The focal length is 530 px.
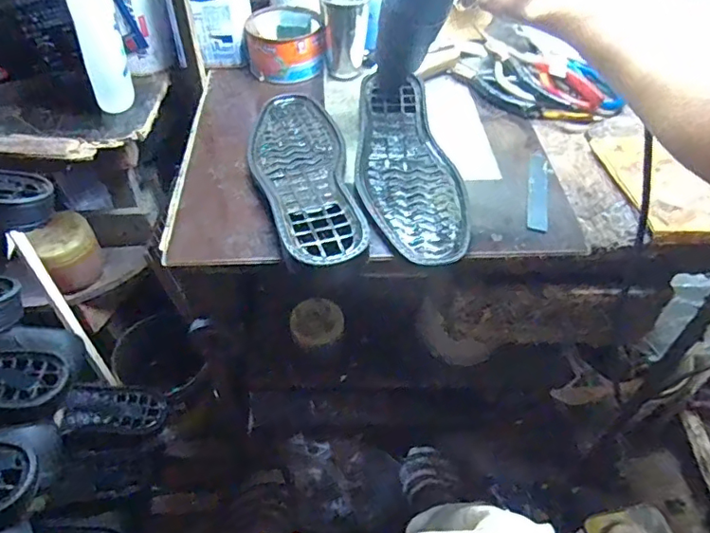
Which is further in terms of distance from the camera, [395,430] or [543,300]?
[395,430]

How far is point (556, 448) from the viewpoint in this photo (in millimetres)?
956

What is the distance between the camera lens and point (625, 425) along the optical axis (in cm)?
93.3

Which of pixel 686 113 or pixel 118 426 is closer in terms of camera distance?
pixel 686 113

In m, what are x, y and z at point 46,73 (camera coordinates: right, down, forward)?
(-0.433, -0.271, 0.727)

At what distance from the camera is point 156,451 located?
0.863 meters

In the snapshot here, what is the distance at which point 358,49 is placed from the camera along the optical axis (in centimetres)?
70.1

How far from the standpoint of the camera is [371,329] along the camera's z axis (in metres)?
1.000

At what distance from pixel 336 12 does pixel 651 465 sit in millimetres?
928

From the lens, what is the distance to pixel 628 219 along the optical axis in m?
0.535

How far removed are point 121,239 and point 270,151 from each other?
41.0cm

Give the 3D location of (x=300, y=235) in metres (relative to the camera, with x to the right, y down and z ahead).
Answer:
(-0.050, -0.028, 0.477)

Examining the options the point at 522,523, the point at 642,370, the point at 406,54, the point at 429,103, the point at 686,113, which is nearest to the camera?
the point at 686,113

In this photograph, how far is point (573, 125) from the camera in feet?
2.113

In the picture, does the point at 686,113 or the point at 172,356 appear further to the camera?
the point at 172,356

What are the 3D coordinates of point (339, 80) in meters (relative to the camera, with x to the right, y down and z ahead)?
(-0.021, -0.248, 0.712)

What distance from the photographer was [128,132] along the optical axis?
26.38 inches

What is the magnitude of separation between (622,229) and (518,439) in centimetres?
55.8

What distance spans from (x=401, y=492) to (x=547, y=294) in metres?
0.531

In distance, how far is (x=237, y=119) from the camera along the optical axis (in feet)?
2.489

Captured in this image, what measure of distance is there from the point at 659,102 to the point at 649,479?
911 millimetres

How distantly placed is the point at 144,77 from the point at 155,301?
371 millimetres

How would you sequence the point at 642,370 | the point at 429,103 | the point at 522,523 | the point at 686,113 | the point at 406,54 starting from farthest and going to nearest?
the point at 642,370 > the point at 429,103 > the point at 406,54 > the point at 522,523 > the point at 686,113
